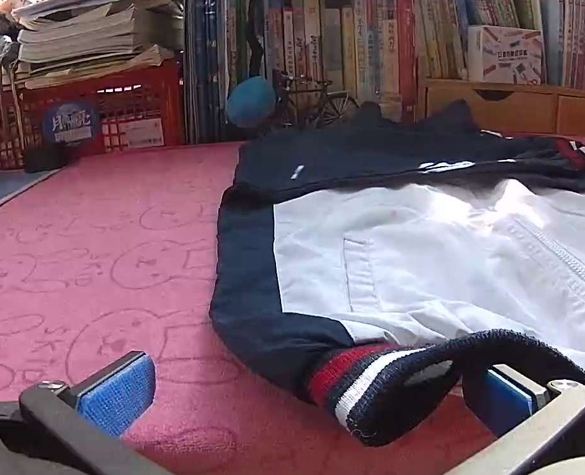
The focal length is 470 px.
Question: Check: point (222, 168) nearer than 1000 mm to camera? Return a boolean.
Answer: True

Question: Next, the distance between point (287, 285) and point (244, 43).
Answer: 505 mm

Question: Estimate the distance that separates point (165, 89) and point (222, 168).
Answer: 184 mm

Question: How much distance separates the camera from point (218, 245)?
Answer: 351 mm

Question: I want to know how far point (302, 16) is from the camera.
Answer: 678 mm

